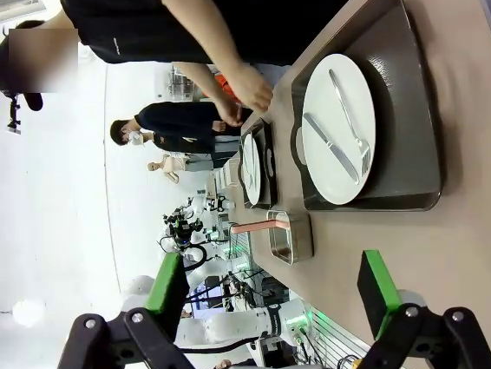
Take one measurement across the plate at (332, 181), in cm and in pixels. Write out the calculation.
Real size ≈ 25.7 cm
Edges: (338, 54), (338, 204)
Size in pixels = 204 − 54 = 150 px
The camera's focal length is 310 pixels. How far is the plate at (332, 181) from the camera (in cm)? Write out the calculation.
Distance from the camera = focal length × real size ÷ size in pixels = 310 × 25.7 ÷ 150 = 53.1 cm
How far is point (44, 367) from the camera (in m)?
3.16
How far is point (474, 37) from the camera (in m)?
0.26
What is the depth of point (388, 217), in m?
0.44
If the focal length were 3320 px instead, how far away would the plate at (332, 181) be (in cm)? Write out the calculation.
Distance from the camera = focal length × real size ÷ size in pixels = 3320 × 25.7 ÷ 150 = 568.8 cm
